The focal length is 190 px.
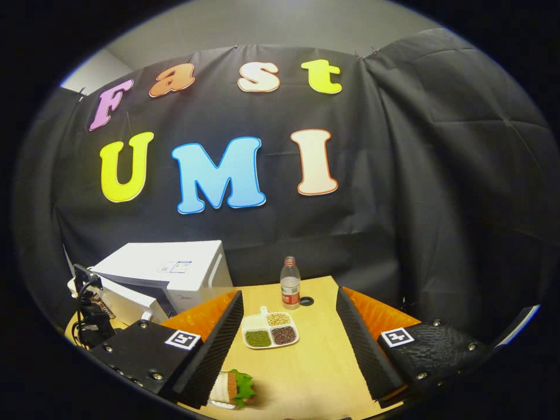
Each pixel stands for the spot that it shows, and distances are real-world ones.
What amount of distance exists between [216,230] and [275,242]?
9.42 inches

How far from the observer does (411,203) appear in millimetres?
590

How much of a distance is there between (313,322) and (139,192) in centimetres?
81.7

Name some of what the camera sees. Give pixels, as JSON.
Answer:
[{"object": "sandwich", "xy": [233, 387]}, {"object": "pale wood table", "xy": [315, 373]}]

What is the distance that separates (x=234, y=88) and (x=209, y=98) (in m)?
0.115

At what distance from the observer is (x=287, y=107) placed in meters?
0.666

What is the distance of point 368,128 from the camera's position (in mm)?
693

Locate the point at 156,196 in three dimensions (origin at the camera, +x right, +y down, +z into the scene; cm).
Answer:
(-48.8, -6.0, 61.3)

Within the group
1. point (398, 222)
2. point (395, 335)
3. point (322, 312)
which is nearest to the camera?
point (395, 335)

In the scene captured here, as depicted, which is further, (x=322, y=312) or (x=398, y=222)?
(x=398, y=222)

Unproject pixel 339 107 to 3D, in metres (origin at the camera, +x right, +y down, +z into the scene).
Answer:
(0.262, -0.528, 0.688)

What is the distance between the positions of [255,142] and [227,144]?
10.8 centimetres

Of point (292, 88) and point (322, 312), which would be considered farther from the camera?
point (292, 88)

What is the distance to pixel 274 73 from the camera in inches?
24.70

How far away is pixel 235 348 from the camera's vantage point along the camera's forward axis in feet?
1.195

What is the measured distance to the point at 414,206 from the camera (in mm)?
578

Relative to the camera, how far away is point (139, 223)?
60.1cm

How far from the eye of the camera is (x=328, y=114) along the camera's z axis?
0.691m
